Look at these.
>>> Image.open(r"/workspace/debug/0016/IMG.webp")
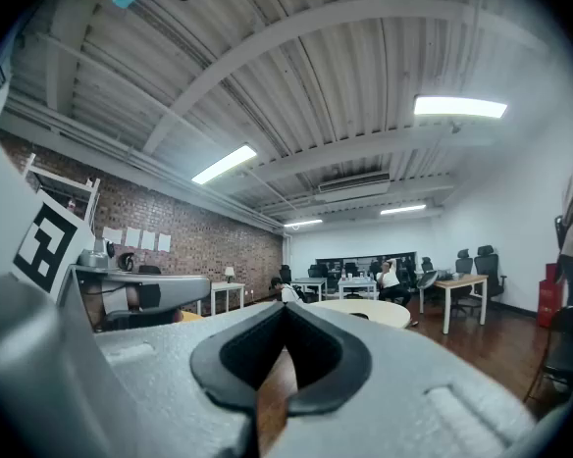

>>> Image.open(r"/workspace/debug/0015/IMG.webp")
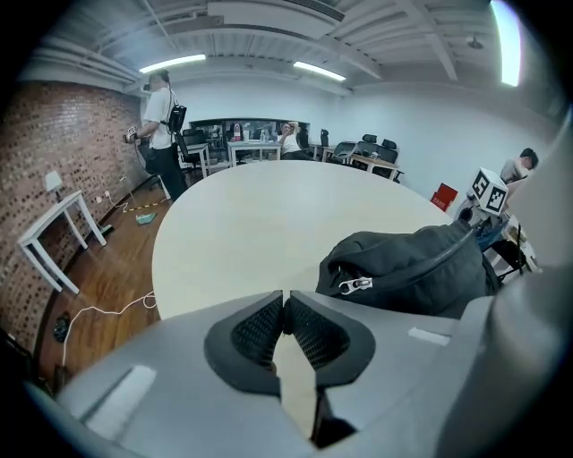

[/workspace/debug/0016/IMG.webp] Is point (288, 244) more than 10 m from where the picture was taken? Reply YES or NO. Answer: NO
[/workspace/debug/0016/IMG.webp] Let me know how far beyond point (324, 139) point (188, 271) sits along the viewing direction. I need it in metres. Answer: Estimated 0.45 m.
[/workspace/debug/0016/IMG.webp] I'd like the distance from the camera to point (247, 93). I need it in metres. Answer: The depth is 1.28 m.
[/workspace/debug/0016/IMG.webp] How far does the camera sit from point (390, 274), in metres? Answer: Approximately 2.91 m.
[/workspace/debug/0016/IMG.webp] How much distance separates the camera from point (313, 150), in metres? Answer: Its depth is about 2.16 m.
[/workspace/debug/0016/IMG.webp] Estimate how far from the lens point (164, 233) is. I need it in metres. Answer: Point (164, 233) sits about 2.15 m away.
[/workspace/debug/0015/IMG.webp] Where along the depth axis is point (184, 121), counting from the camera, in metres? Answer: Around 2.48 m.
